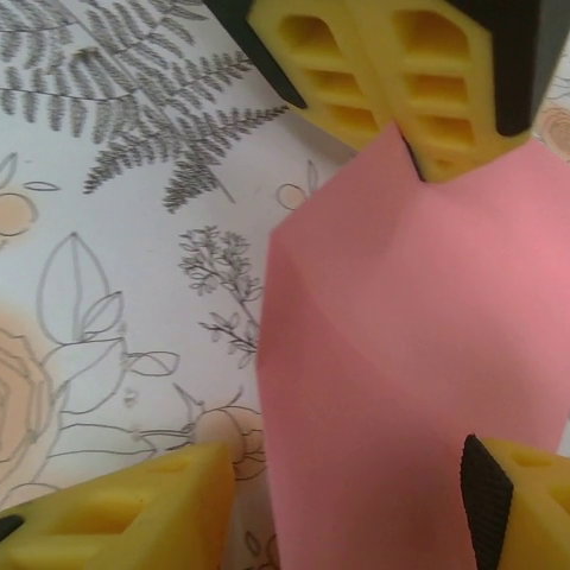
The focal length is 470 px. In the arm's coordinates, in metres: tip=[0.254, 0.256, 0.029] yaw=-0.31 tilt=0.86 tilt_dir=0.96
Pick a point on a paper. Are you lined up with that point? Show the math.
Paper: at (437, 344)
Going straight down, the gripper lands at: (332, 461)
Error right in the image ≈ 0.029 m
Error up in the image ≈ 0.029 m
Image right, in the arm's axes = (cos(yaw), sin(yaw)) = (cos(-0.31), sin(-0.31)) = (0.952, -0.305)
Image up, in the arm's axes = (-sin(yaw), cos(yaw)) = (0.305, 0.952)
Move = error right * image right + error up * image up = 0.029 * (0.952, -0.305) + 0.029 * (0.305, 0.952) = (0.036, 0.019) m
New position = tip + move = (0.254, 0.256) + (0.036, 0.019) = (0.290, 0.275) m
Distance to move = sqrt(0.036^2 + 0.019^2) = 0.041 m
Lined up (within 0.02 m)? 0.041 >= 0.02, so no
